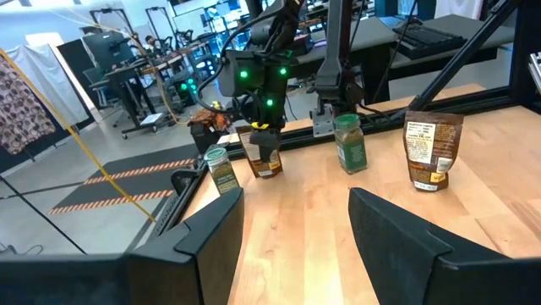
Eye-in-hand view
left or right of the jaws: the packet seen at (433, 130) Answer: right
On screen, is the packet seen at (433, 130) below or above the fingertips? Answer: above
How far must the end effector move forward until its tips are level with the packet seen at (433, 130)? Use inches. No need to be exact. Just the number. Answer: 12
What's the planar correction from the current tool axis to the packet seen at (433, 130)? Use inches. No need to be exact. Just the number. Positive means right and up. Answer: [9, -2]
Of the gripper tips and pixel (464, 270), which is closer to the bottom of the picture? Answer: pixel (464, 270)
